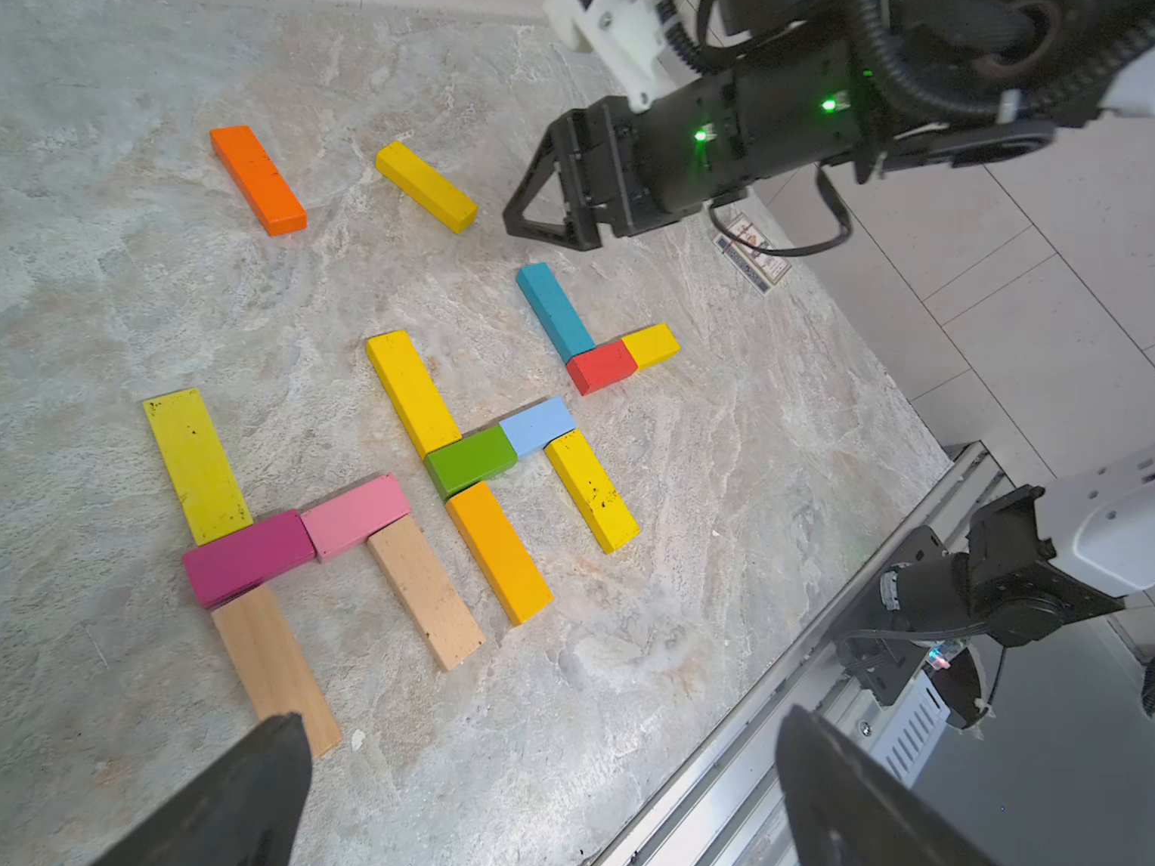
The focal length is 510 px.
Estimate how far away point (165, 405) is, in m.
0.292
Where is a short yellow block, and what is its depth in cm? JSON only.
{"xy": [609, 520], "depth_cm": 37.5}
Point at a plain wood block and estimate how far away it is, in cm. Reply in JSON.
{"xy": [408, 561], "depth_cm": 31.2}
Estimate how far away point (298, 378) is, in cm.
33.0
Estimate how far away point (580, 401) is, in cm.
41.8
